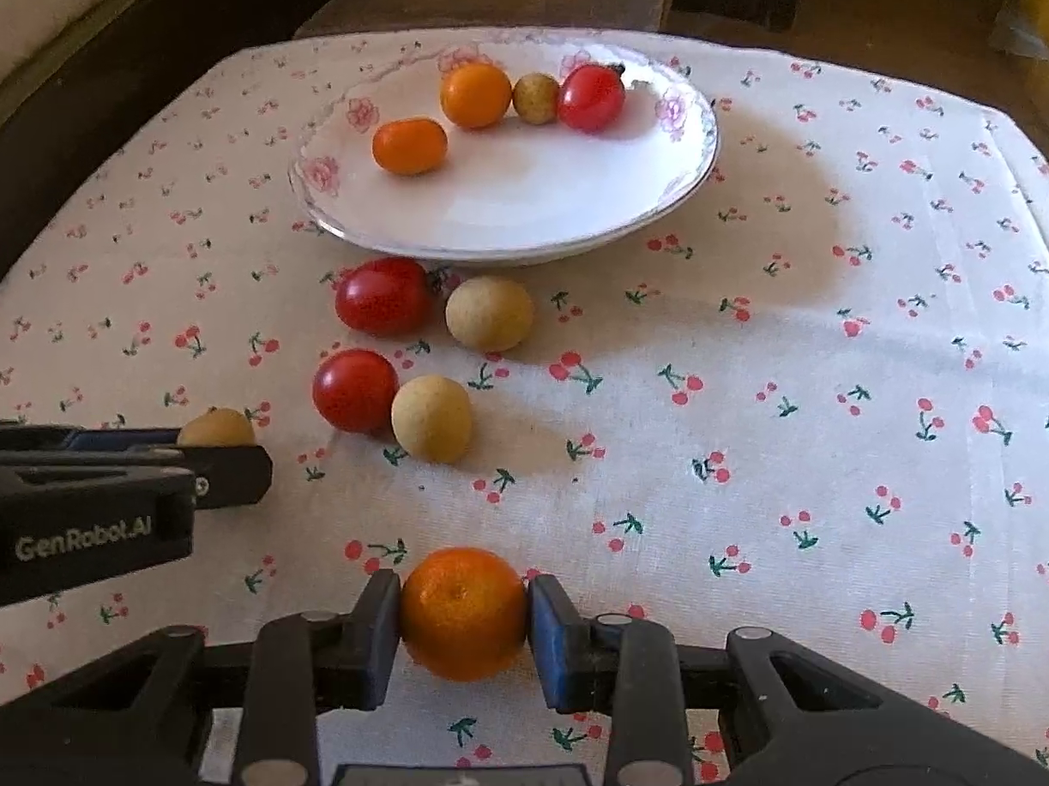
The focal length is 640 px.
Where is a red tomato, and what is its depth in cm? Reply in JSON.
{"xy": [357, 383], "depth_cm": 20.6}
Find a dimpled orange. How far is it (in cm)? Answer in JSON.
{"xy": [461, 600], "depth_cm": 13.2}
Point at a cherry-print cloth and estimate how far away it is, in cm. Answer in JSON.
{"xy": [838, 406], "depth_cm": 19.4}
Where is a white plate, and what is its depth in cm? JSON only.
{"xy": [514, 194], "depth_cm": 26.6}
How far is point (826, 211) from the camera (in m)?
0.240
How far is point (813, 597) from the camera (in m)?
0.166
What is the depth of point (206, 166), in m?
0.331
